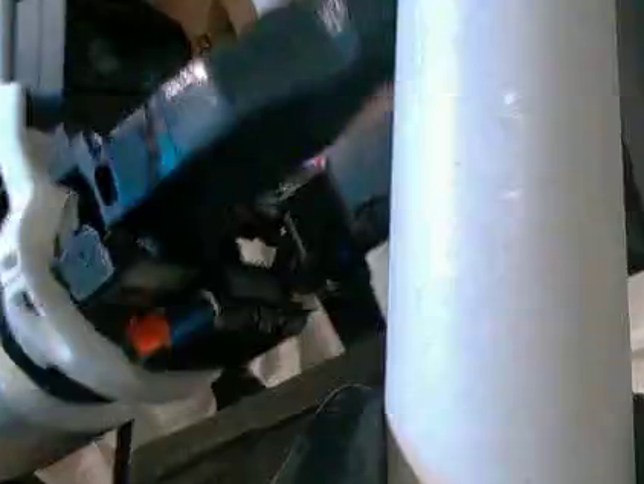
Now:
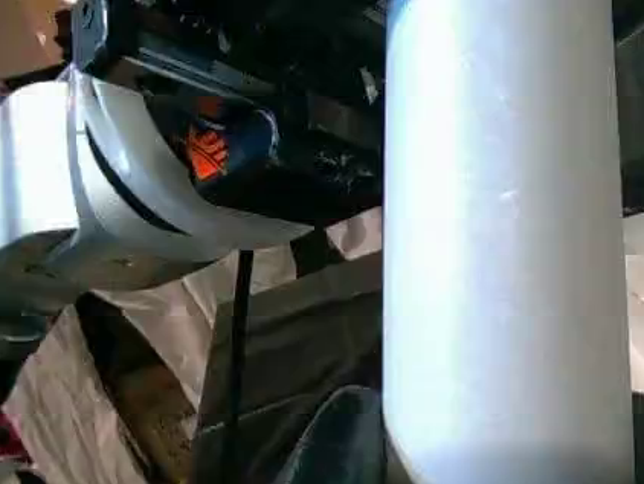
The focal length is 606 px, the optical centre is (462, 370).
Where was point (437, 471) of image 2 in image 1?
moved
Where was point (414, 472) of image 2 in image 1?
moved
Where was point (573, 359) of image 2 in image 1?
moved
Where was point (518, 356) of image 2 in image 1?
moved
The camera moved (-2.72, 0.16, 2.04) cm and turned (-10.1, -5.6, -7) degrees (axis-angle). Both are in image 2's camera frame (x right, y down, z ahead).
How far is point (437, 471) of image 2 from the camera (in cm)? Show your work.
Match in image 1: it moved, so can't triangulate
Estimated depth: about 8.1 cm
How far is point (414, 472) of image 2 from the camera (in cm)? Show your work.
Match in image 1: it moved, so can't triangulate
Estimated depth: about 8.3 cm
